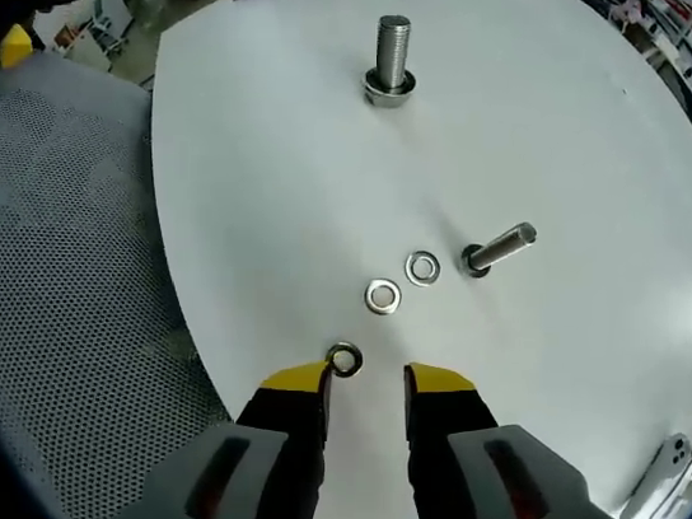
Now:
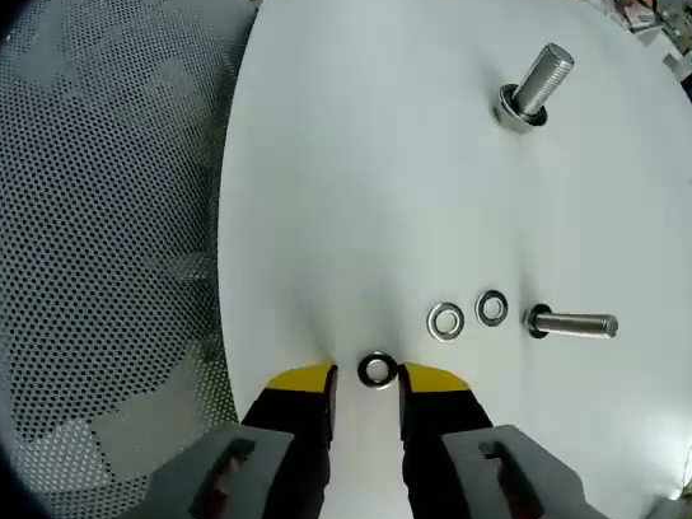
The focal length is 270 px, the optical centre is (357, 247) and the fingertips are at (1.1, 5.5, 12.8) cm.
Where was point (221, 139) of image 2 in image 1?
[156, 212]
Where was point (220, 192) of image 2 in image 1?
[166, 255]
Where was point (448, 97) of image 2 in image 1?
[321, 104]
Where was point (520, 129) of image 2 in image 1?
[395, 103]
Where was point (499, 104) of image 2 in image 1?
[366, 90]
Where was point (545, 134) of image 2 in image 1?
[420, 96]
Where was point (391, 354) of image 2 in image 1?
[348, 342]
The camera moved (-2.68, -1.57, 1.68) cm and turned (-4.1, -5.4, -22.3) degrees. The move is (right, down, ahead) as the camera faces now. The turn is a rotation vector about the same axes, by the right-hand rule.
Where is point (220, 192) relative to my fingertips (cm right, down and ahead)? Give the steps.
Same point in image 1: (166, 255)
Lens distortion: too large to triangulate
Estimated depth ≈ 14.3 cm
Right of the camera ≈ -8.1 cm
Down from the camera ≈ -3.2 cm
Offset = (right, down, depth) − fingertips = (-8.1, -3.2, 14.3) − (1.1, 5.5, 12.8) = (-9.2, -8.7, 1.5) cm
Between the fingers? no
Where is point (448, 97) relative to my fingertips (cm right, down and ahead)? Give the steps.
Same point in image 1: (321, 104)
Lens distortion: too large to triangulate
Estimated depth ≈ 15.3 cm
Right of the camera ≈ 6.1 cm
Down from the camera ≈ -10.0 cm
Offset = (right, down, depth) − fingertips = (6.1, -10.0, 15.3) − (1.1, 5.5, 12.8) = (5.0, -15.5, 2.5) cm
Between the fingers? no
